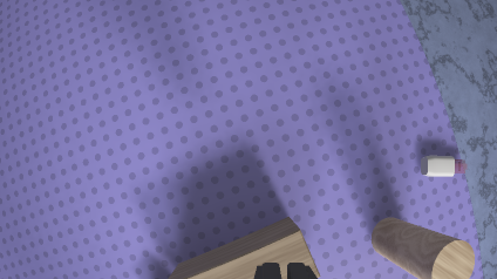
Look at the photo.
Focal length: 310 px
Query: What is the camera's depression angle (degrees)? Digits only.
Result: 85
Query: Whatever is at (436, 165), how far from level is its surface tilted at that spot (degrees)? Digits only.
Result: 4
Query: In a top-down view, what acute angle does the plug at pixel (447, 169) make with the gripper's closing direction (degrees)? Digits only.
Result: 0
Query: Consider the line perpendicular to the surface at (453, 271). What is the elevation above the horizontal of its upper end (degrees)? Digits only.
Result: 90
